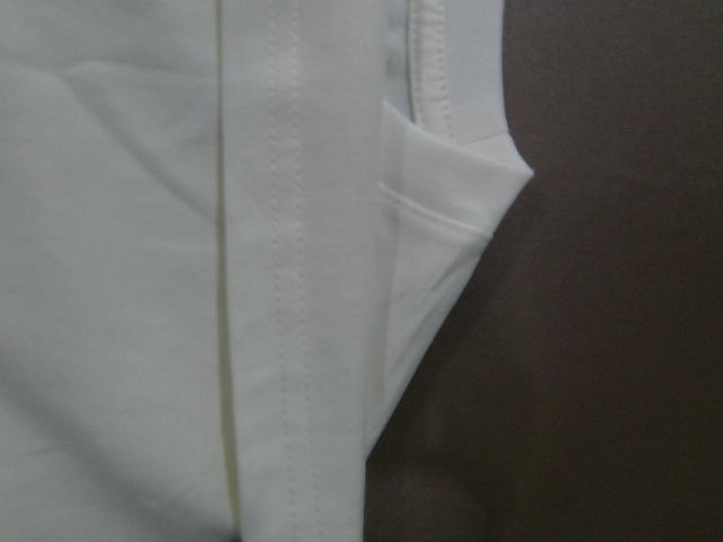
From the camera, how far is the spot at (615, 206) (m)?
It's about 0.162 metres away.
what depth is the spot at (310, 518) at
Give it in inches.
Roughly 5.5 inches from the viewpoint.
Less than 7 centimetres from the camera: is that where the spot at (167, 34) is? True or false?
false
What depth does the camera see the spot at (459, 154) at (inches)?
I'd estimate 5.8 inches.
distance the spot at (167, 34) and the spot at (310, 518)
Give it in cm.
Estimated: 13.2 centimetres.
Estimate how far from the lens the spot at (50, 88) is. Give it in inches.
I'd say 5.1 inches.
